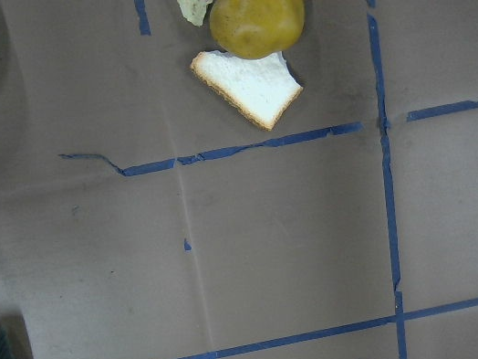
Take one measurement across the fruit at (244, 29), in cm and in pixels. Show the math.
True span ≈ 8.7 cm
Endpoints: (211, 29), (302, 29)
Span in the image = 302 − 211 = 91 px
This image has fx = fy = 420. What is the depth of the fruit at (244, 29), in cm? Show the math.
Depth = focal length × true span ÷ span in the image = 420 × 8.7 ÷ 91 = 40.2 cm
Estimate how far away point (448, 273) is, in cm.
51.3
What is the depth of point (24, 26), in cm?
43.4
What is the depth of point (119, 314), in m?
0.505
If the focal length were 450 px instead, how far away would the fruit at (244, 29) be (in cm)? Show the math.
Depth = focal length × true span ÷ span in the image = 450 × 8.7 ÷ 91 = 43.0 cm
